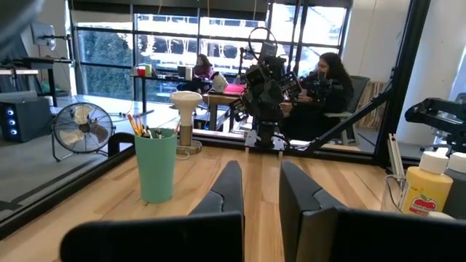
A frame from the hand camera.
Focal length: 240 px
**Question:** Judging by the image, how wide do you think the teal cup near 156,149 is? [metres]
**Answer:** 0.064 metres

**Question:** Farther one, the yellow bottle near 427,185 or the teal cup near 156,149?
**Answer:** The teal cup

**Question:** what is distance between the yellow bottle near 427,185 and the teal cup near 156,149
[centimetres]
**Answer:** 41.1 centimetres

